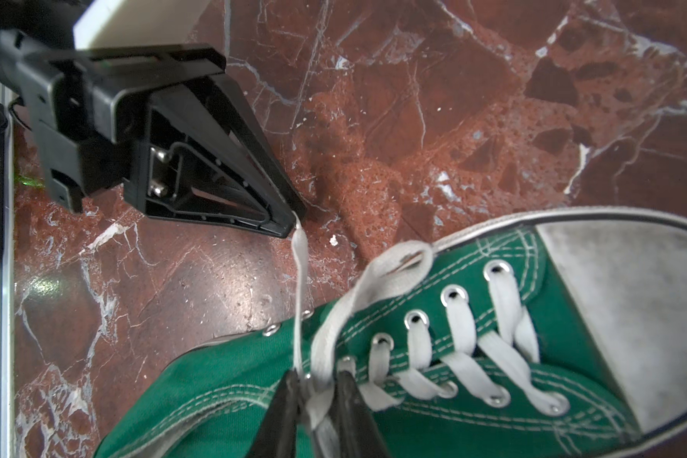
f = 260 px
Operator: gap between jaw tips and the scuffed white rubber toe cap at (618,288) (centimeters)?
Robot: 11.0 cm.
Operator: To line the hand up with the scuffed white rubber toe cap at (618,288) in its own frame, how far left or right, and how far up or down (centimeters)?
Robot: 10.5 cm right / 3.2 cm up.
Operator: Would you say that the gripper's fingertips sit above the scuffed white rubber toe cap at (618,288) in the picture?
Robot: No.
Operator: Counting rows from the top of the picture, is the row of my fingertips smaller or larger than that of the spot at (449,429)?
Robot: Smaller.
